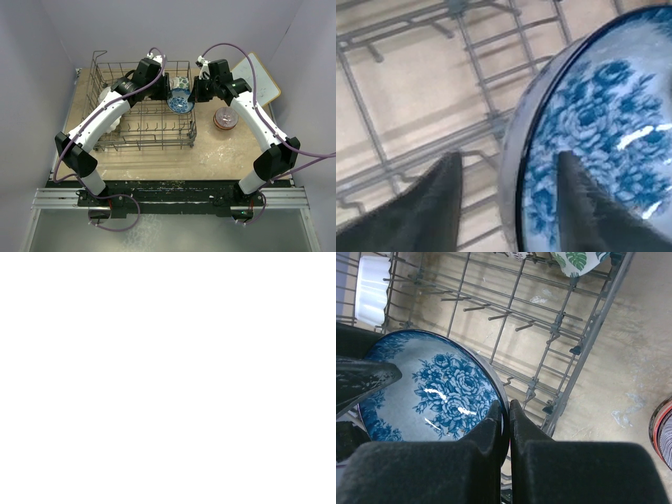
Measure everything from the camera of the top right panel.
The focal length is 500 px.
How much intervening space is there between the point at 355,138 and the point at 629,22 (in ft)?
0.947

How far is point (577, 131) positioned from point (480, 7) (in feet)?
0.805

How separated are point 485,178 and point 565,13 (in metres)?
0.161

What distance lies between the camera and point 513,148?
0.158 meters

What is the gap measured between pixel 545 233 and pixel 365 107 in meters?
0.248

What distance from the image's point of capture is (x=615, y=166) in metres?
0.203

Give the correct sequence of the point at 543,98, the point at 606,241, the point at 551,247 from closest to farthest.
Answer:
the point at 606,241
the point at 543,98
the point at 551,247

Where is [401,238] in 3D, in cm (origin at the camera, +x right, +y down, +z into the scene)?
(-1.7, 1.9, 8.7)

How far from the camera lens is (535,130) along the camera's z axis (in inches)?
5.87

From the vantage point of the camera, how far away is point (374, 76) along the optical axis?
39.1cm

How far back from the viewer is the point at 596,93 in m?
0.187

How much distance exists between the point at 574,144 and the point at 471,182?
243 mm

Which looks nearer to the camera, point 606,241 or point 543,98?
point 606,241

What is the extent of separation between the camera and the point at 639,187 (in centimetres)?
11.4

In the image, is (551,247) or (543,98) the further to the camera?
(551,247)

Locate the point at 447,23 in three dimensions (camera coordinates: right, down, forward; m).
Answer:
(-0.046, -0.084, 0.404)

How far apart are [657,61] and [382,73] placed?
261 millimetres

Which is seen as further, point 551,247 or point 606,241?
point 551,247

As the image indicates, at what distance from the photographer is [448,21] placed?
404 millimetres

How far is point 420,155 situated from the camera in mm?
407

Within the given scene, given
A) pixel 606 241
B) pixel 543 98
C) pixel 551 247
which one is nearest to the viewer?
pixel 606 241

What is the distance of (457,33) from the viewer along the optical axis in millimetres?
407

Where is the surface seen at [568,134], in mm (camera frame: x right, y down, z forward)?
(24, 3, 186)
